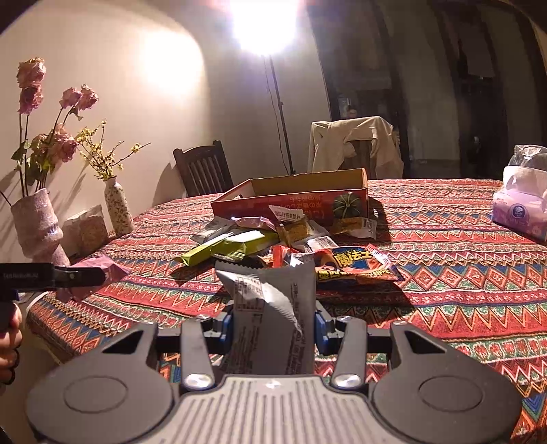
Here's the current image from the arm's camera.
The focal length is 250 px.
Q: What's the depth to the grey foil sachet at x=270, y=307? Answer in a sentence.
A: The range from the camera to the grey foil sachet at x=270, y=307 is 113 millimetres.
Q: what is distance of the spot at pixel x=397, y=307 to the camera
Answer in a sentence.
A: The distance from the camera to the spot at pixel x=397, y=307 is 243 millimetres.
Q: Given the spot at pixel x=234, y=97 and the spot at pixel x=488, y=224, return the one closer to the camera. Answer in a sentence.
A: Between the spot at pixel x=234, y=97 and the spot at pixel x=488, y=224, the lens is nearest to the spot at pixel x=488, y=224.
